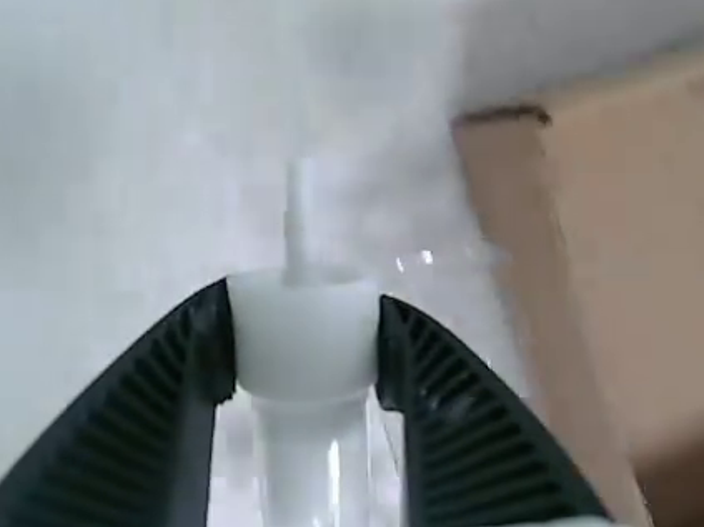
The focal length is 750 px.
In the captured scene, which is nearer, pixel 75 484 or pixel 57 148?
pixel 75 484

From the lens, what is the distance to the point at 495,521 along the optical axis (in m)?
0.089

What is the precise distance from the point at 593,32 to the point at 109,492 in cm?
20.3

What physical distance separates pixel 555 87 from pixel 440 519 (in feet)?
0.558

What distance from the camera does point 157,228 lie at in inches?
8.12

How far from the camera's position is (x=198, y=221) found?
0.209m

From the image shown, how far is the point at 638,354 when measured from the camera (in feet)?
0.822

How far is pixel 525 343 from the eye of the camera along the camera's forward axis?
0.235 m

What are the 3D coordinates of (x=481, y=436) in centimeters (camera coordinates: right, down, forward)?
(1.7, 2.3, 10.1)

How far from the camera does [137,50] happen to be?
0.197 m

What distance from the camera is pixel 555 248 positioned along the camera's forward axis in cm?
19.5

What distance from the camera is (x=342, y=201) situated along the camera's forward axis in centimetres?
21.9

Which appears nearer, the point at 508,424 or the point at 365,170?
the point at 508,424

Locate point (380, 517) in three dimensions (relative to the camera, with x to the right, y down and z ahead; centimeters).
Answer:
(0.9, 7.8, 23.2)

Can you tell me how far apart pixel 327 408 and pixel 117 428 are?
0.130 ft

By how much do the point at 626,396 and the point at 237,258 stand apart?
138 millimetres

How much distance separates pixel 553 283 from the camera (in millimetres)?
201

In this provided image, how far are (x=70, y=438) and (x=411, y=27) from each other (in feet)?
0.520

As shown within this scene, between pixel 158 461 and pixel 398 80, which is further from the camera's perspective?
pixel 398 80

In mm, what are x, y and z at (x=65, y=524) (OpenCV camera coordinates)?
(-33, 30, 87)

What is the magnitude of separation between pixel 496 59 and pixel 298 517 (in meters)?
0.149
